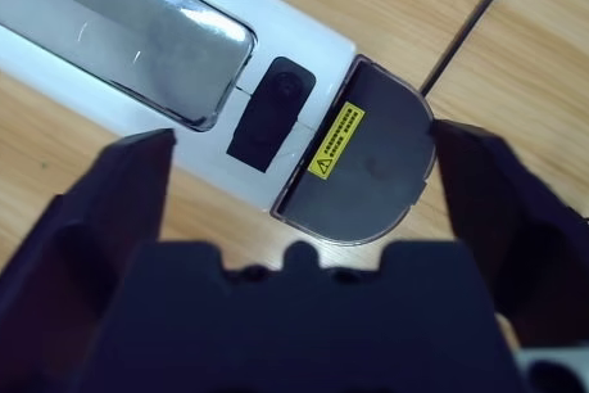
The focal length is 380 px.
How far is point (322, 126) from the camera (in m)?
0.217
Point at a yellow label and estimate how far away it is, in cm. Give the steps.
Position in the image: (349, 117)
Edge pixels: (316, 175), (354, 107)
Size in the image = √((354 - 316)² + (175 - 107)²) = 78 px
True size ≈ 4.4 cm
Depth = focal length · true size / size in the image = 380 · 4.4 / 78 = 21.4 cm
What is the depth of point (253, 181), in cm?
17.0
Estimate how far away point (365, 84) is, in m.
0.214
